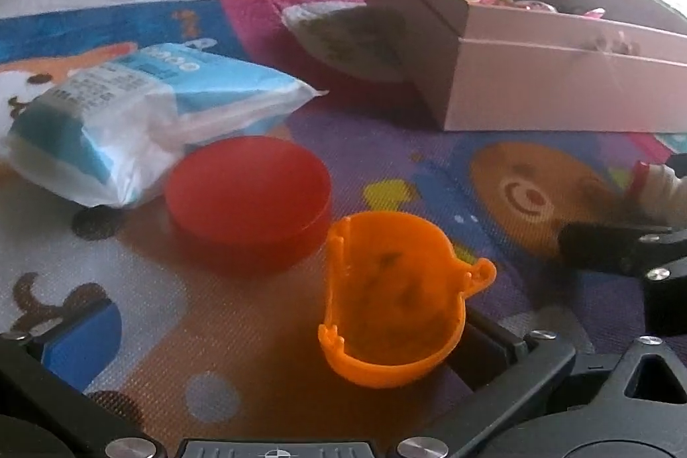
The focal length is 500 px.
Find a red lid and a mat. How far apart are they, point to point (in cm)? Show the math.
Red lid: pixel (249, 195), depth ≈ 18.2 cm
Mat: pixel (207, 278), depth ≈ 16.9 cm
Offset across the image ≈ 3.2 cm
Depth offset = 18.2 - 16.9 = 1.3 cm
Distance = sqrt(offset across the image^2 + depth offset^2) = sqrt(3.2^2 + 1.3^2) = 3.5 cm
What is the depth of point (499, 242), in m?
0.181
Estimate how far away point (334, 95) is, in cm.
26.8
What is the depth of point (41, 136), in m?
0.175
